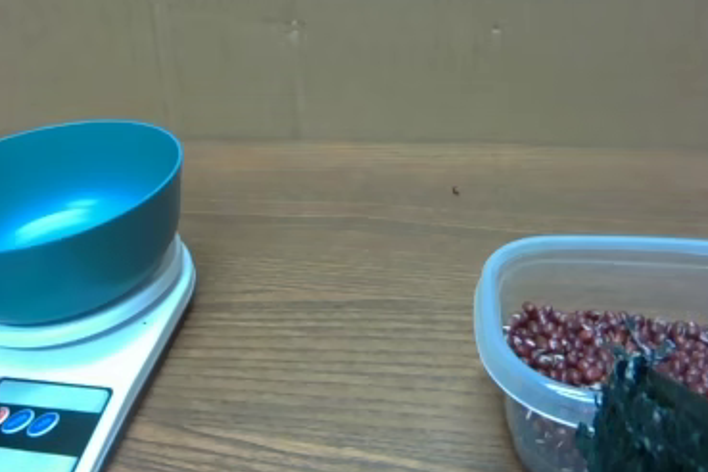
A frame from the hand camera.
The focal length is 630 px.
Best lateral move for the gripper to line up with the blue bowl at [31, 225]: left.
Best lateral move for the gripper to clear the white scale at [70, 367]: right.
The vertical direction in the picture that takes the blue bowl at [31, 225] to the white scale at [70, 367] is down.
